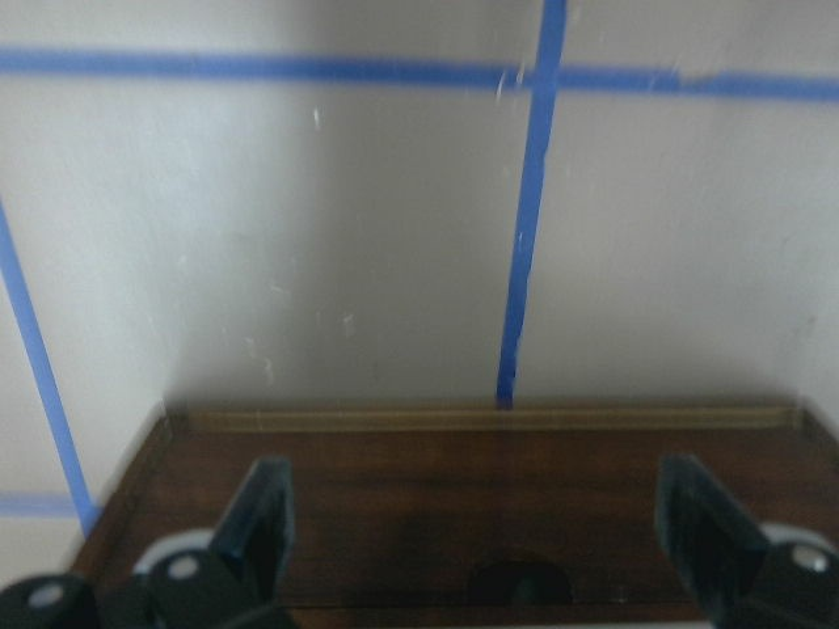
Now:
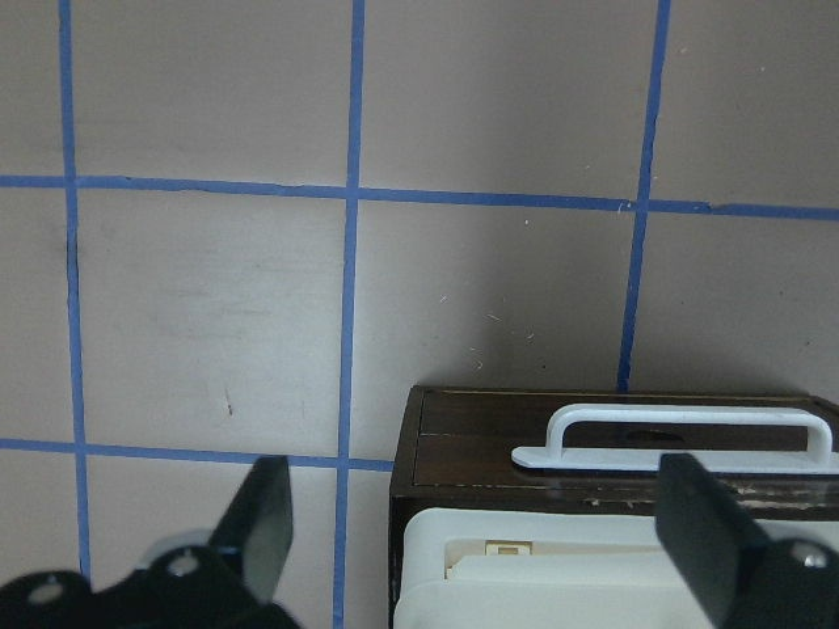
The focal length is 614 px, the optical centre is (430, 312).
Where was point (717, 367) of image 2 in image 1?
[662, 358]
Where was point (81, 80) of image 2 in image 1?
out of view
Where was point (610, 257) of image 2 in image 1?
[483, 183]
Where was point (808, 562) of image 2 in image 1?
on the gripper
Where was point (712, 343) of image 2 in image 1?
[657, 324]
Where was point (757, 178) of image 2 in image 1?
[780, 21]
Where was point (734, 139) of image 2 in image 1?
out of view
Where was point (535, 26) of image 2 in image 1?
out of view
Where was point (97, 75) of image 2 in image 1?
out of view
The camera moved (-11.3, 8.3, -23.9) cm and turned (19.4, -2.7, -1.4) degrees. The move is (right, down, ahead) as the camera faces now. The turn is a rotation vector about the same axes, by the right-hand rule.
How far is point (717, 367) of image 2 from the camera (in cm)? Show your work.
Match in image 1: (662, 358)
Lens distortion: small
With the camera's turn undone = (662, 358) rotated by (-19.4, 2.7, 1.4) degrees = (715, 592)
Shift in y = 592 - 367 = 225 px
Pixels from centre = 592 - 312 = 280 px
Depth = (focal length × move down - pixels from centre × move ahead) / shift = (614 × 8.3 - 280 × (-23.9)) / 225 = (5096.2 - (-6692)) / 225 = 11788.2 / 225 = 52.4 cm
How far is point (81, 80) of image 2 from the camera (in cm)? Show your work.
Match in image 1: out of view, so can't triangulate
Depth ≈ 50.4 cm
